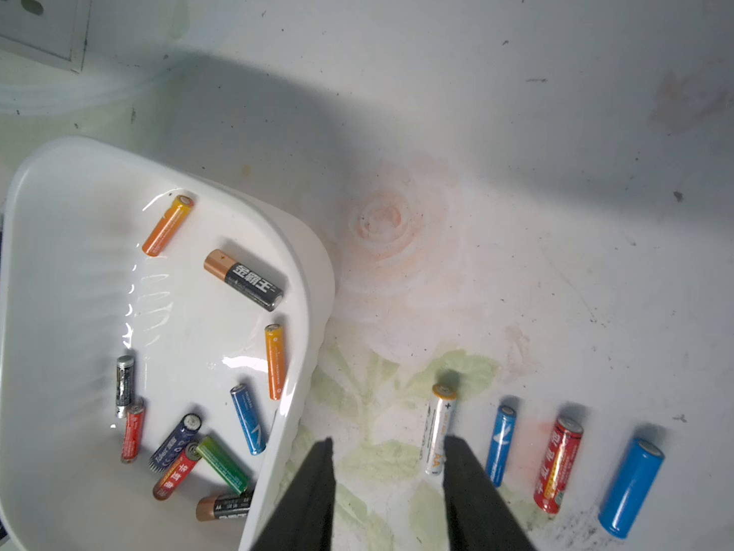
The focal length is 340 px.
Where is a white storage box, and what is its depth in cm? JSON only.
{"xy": [89, 298], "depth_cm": 21.7}
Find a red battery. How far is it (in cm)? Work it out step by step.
Position in the image: (568, 432)
Opposite edges: (543, 509), (571, 420)
Size in the image = √((571 - 543)² + (509 - 420)²) = 93 px
Real size ≈ 5.0 cm
Depth = focal length · real size / size in the image = 340 · 5.0 / 93 = 18.3 cm
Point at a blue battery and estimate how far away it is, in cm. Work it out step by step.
Position in the image: (243, 401)
Opposite edges: (237, 385), (260, 452)
Size in the image = √((260 - 237)² + (452 - 385)²) = 71 px
Real size ≈ 4.6 cm
Depth = focal length · real size / size in the image = 340 · 4.6 / 71 = 22.0 cm
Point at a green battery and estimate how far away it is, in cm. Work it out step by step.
Position in the image: (209, 449)
Opposite edges: (202, 441), (246, 488)
Size in the image = √((246 - 202)² + (488 - 441)²) = 64 px
Real size ≈ 4.3 cm
Depth = focal length · real size / size in the image = 340 · 4.3 / 64 = 22.8 cm
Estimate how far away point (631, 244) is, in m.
0.17
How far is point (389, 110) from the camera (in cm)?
18.6
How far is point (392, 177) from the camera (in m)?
0.19
